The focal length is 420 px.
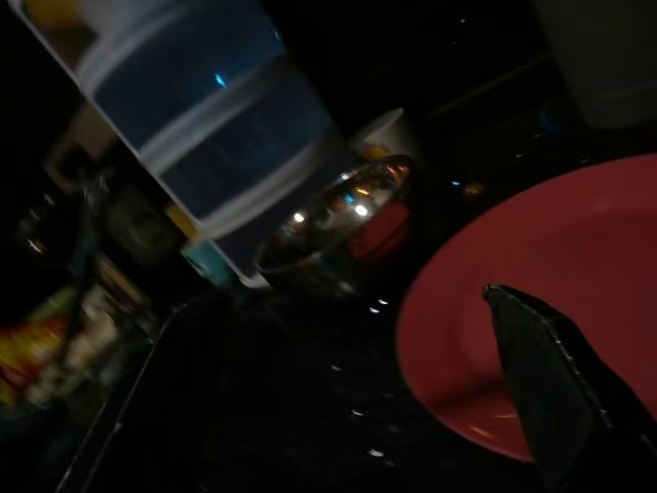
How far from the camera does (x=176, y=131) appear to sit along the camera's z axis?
47.3cm

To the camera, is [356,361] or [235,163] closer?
[356,361]

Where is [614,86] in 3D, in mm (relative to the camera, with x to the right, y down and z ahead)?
(234, -122, 334)

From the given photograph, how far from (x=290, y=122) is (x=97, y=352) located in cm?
55.0

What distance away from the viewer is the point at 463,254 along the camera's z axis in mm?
307

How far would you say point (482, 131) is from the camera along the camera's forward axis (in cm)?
53.2

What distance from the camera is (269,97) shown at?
483 mm

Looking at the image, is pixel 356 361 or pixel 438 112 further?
pixel 438 112

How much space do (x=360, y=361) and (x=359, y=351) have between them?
0.011 metres

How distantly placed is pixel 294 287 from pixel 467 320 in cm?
15.3

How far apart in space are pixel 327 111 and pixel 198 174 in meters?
0.203

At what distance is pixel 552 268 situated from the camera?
25.5 centimetres

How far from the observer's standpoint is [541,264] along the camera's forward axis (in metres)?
0.264

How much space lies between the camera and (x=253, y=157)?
49.5cm

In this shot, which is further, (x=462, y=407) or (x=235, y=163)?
(x=235, y=163)

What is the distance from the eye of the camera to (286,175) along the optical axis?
0.478 m

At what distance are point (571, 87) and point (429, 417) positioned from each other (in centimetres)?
33.1

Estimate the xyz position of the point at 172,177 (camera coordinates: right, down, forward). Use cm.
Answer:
(-18.8, -7.6, 51.2)

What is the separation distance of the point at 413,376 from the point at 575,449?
0.560 feet

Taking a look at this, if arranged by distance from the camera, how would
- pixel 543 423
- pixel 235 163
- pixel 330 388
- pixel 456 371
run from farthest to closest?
1. pixel 235 163
2. pixel 330 388
3. pixel 456 371
4. pixel 543 423

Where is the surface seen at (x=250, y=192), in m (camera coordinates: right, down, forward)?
(-0.089, -0.055, 0.493)

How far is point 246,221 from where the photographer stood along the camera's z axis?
1.627 feet

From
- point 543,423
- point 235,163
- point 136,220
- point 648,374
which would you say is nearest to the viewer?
point 543,423
